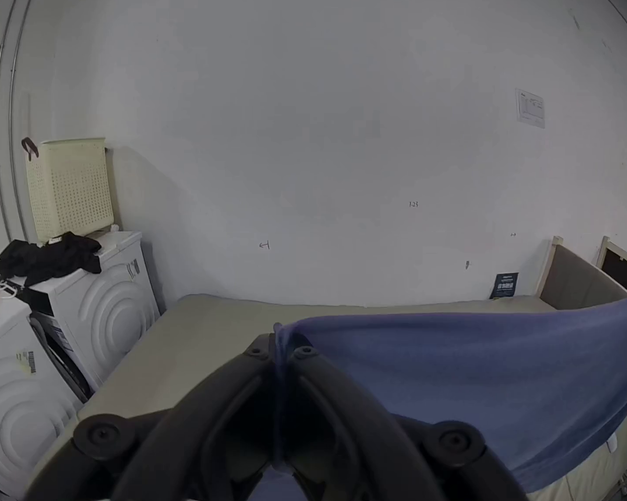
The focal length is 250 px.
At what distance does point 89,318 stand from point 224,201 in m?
0.745

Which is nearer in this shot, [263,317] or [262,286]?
[263,317]

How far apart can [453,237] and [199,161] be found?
1182 mm

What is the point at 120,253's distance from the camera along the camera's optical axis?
0.830m

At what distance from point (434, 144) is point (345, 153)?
37.9cm

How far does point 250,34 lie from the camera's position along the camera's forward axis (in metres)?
0.732

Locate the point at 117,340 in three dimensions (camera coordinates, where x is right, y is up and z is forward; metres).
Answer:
(-0.801, -0.398, 0.777)

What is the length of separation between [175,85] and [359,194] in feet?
3.093

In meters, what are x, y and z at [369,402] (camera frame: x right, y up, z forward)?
(0.018, -0.046, 0.066)

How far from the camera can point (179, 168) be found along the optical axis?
96.2 cm

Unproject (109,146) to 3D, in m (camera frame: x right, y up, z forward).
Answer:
(-1.050, 0.533, 0.913)

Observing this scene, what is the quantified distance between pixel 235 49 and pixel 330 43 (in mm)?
393

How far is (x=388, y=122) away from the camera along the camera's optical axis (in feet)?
2.847

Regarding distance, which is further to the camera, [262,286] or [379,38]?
[262,286]

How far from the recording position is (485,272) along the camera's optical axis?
1090 mm

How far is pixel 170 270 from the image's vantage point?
3.812 feet

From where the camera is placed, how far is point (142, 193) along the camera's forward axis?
39.76 inches

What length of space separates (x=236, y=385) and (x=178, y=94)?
46.79 inches

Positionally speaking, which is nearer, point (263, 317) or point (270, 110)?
point (270, 110)

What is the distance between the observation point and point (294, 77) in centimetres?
81.1

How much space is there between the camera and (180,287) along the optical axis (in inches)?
47.17
